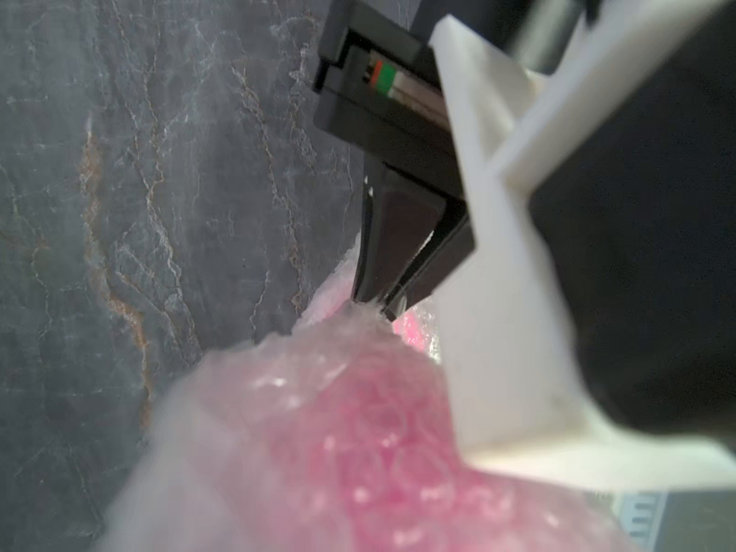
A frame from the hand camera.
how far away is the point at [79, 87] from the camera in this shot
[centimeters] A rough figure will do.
about 17cm

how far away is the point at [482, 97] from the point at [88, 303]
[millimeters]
about 222mm

